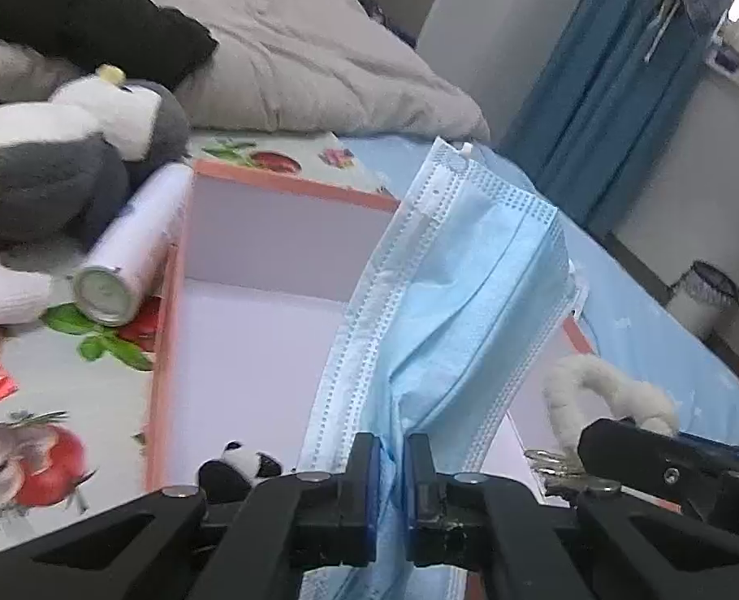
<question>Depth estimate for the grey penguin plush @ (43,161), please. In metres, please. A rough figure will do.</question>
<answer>0.43 metres.</answer>
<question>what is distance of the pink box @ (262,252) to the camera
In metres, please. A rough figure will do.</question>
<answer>0.54 metres.</answer>
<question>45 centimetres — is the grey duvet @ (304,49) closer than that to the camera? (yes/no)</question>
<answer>No.</answer>
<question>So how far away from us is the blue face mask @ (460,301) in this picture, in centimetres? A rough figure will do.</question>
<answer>19 centimetres.</answer>
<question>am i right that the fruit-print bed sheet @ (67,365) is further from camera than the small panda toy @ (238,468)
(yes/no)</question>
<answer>Yes.</answer>
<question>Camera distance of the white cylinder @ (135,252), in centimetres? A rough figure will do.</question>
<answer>47 centimetres.</answer>
